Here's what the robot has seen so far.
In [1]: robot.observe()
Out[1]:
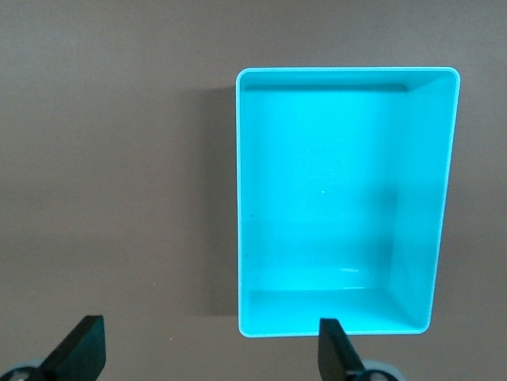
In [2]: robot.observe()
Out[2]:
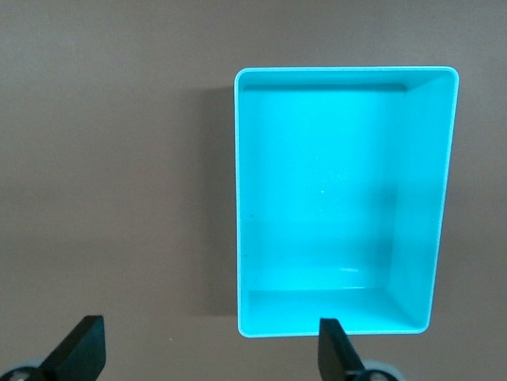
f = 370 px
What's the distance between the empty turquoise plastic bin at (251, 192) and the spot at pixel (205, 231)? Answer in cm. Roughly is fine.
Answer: 9cm
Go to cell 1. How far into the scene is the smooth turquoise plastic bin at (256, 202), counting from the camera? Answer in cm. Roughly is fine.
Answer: 51cm
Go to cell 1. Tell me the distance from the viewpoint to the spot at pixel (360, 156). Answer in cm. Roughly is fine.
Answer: 51cm
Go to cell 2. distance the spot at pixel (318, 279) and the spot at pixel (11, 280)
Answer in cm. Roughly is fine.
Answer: 45cm
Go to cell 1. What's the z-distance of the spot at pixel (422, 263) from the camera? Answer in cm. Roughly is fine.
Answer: 46cm
